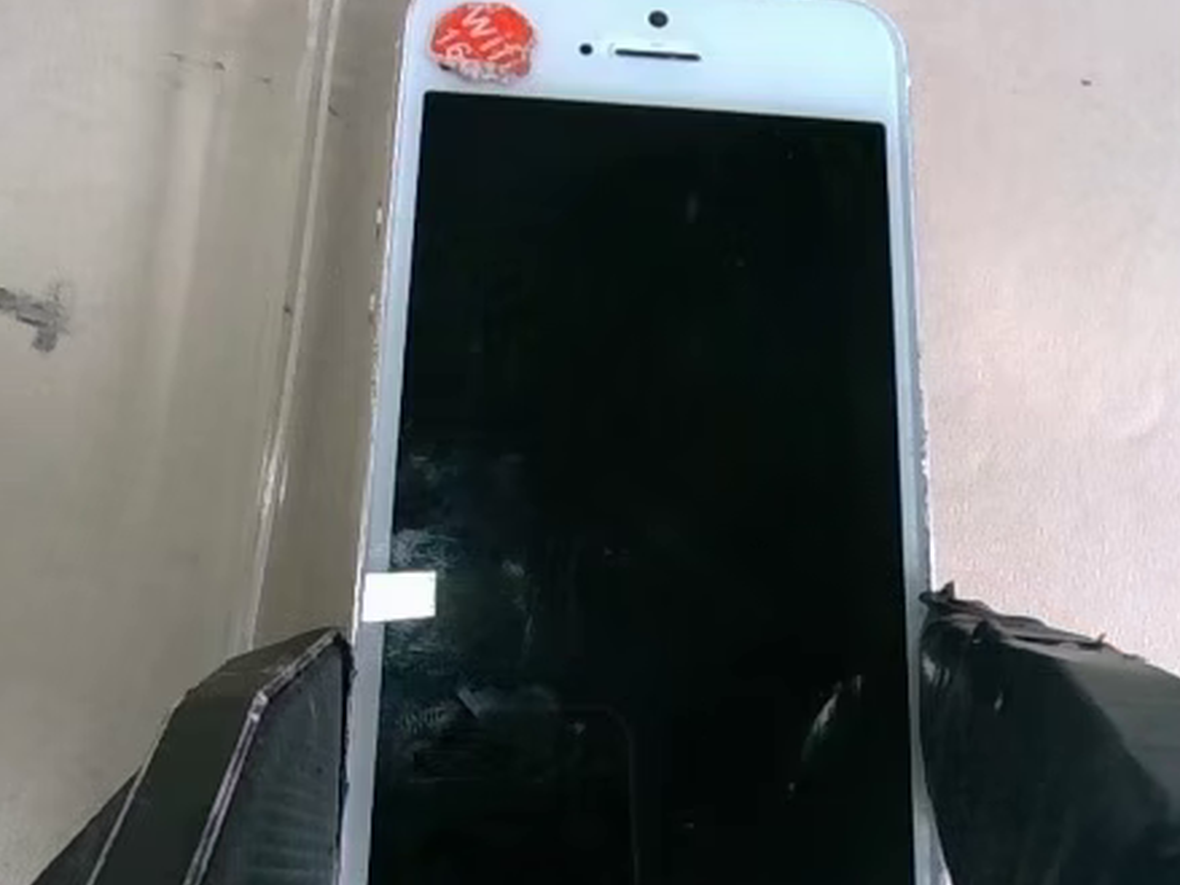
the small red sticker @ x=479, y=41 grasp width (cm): 1.1
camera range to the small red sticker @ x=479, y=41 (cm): 11.0
